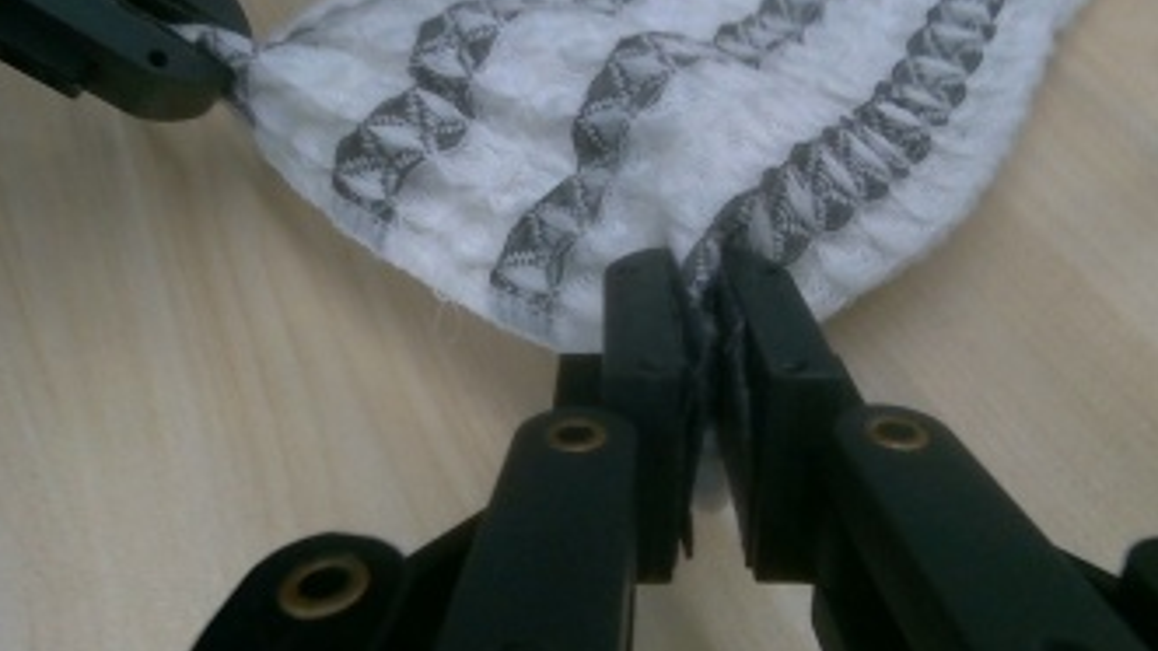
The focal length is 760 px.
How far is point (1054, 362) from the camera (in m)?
0.13
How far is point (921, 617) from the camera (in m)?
0.05
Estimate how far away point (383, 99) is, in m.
0.13
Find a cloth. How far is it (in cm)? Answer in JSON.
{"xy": [697, 50], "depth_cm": 13.6}
